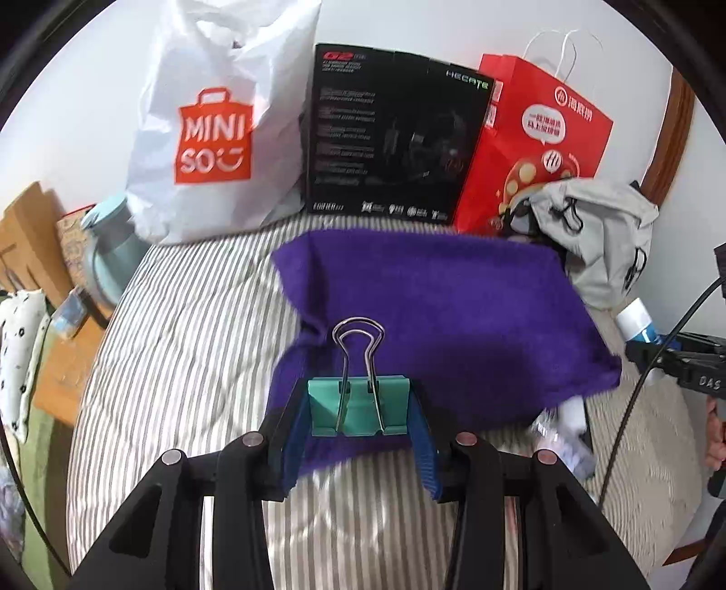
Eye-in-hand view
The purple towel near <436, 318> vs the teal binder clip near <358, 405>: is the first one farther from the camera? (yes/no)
yes
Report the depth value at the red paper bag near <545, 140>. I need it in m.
about 0.245 m
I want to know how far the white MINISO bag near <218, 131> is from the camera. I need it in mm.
about 206 mm
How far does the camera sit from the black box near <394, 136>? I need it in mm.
about 284 mm
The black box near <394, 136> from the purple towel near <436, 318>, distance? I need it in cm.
about 22.1 cm
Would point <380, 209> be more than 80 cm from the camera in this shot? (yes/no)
no
